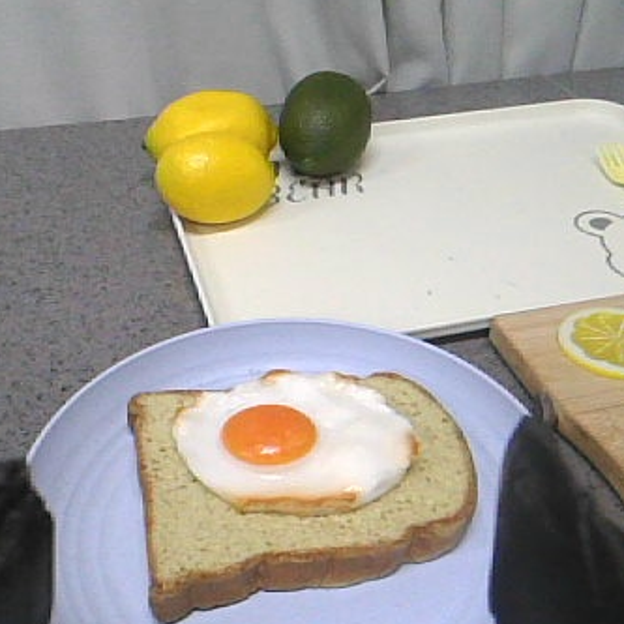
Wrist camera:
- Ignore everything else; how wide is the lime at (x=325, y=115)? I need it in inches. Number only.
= 2.5
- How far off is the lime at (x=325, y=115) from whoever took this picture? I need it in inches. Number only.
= 24.7
